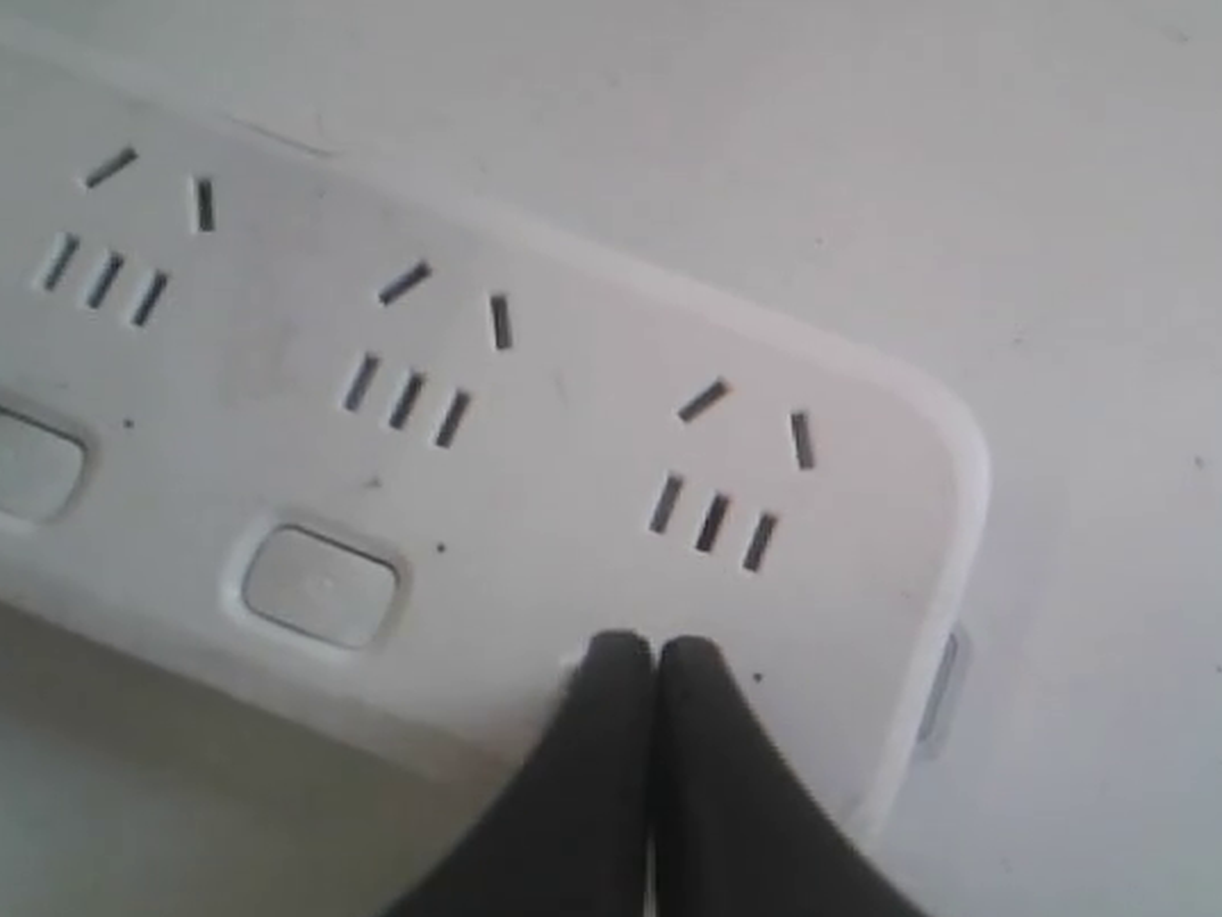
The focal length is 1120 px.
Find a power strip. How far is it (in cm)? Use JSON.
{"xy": [333, 447], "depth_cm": 12.1}
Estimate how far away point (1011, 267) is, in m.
0.18
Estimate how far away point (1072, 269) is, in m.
0.18
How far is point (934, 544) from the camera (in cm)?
12.5
